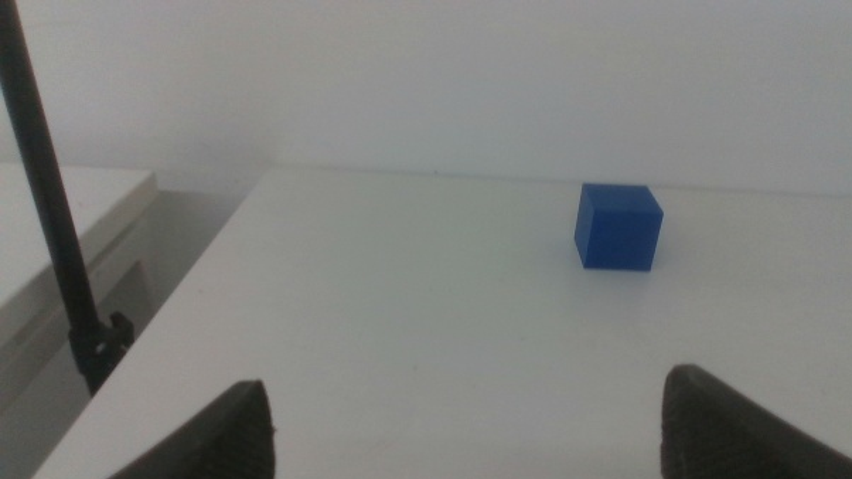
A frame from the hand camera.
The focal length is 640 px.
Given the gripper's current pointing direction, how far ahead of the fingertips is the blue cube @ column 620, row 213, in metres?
The forward distance from the fingertips along the approach axis to the blue cube @ column 620, row 213 is 0.339 m.
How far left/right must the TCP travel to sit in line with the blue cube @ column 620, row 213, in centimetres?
Relative to the jaws, the side-to-side position of the blue cube @ column 620, row 213 is 11.7 cm to the right.
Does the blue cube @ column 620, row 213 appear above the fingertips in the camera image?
Yes.
